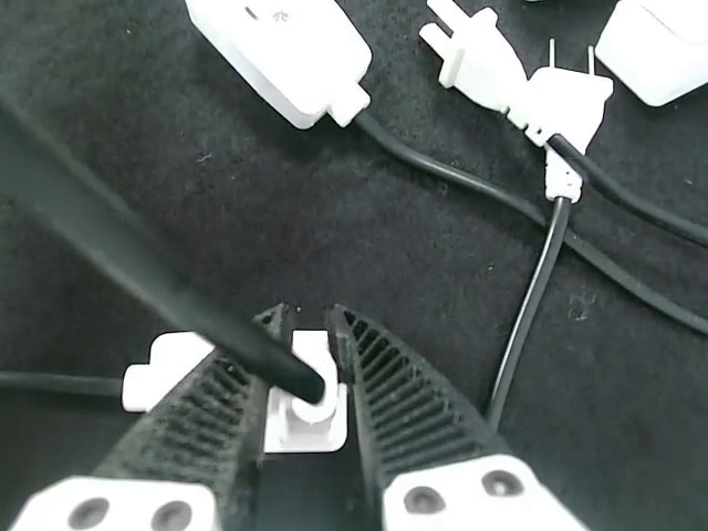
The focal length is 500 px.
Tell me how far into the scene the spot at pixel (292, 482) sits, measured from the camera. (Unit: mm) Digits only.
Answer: 141
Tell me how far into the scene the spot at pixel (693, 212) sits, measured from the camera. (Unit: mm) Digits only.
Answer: 159
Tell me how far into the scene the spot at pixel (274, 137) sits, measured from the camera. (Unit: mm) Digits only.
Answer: 153
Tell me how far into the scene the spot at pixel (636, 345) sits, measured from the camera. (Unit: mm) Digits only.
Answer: 152
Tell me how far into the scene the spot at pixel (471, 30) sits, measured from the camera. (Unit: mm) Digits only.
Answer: 139
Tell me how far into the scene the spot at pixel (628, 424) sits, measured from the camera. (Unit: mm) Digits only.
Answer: 149
